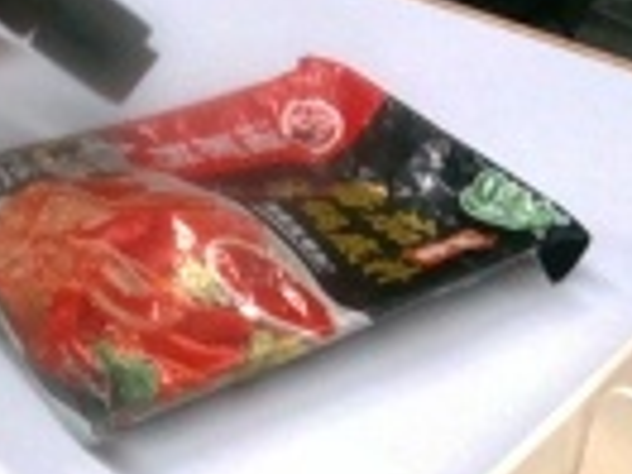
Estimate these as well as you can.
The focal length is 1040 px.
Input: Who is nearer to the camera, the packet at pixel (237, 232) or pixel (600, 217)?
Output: The packet at pixel (237, 232).
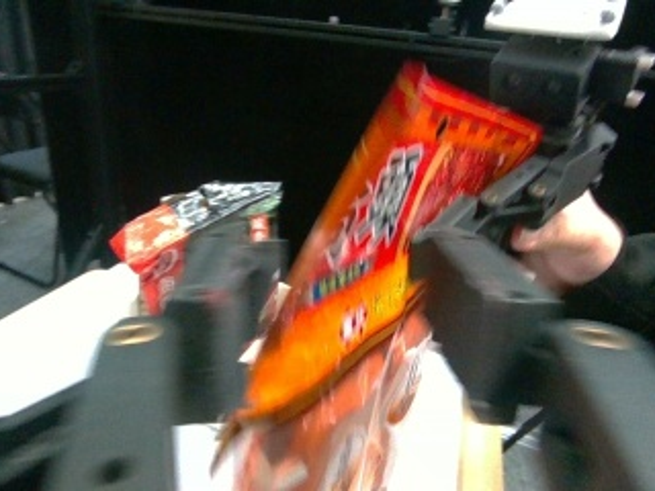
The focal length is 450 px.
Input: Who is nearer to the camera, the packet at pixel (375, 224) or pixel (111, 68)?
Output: The packet at pixel (375, 224).
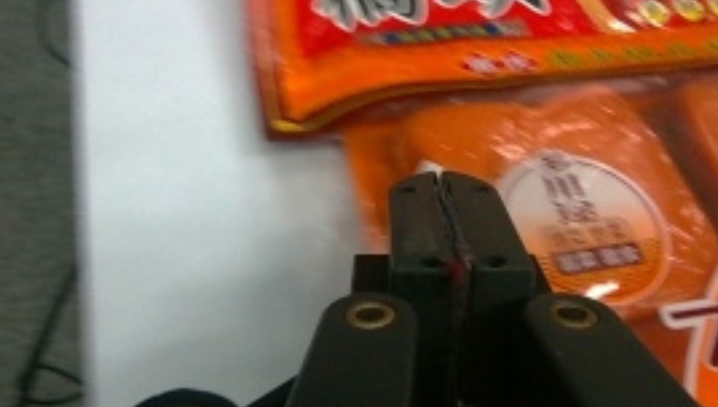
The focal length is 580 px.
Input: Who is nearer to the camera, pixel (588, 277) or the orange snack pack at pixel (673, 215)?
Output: Pixel (588, 277).
